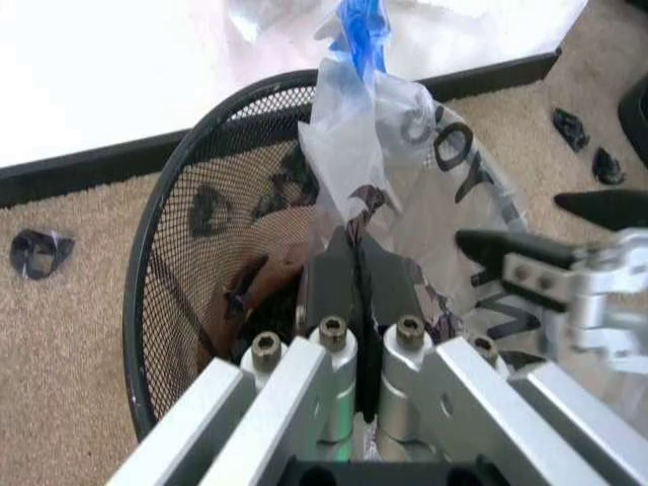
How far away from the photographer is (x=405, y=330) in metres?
0.087

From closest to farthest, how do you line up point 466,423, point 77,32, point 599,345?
1. point 466,423
2. point 599,345
3. point 77,32

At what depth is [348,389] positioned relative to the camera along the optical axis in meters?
0.089

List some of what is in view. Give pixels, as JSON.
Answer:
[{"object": "trash bin", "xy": [182, 233]}]

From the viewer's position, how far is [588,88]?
72.0 cm

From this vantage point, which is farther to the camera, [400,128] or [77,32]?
[77,32]

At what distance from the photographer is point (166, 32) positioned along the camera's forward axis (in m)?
0.349

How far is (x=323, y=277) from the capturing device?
109mm

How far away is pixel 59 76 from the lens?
0.338 meters

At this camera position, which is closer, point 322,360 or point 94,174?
point 322,360

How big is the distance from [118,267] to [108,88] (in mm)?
163

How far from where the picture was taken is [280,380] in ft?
0.235

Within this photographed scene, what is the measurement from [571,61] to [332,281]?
907mm

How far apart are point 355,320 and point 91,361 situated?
1.315ft

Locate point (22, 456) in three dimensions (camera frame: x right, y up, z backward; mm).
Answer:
(-308, -163, -335)

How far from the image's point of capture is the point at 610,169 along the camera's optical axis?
63.2 centimetres

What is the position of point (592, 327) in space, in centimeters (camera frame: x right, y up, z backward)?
(10.7, -2.5, -13.1)

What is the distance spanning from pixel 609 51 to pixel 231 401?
1.068 m
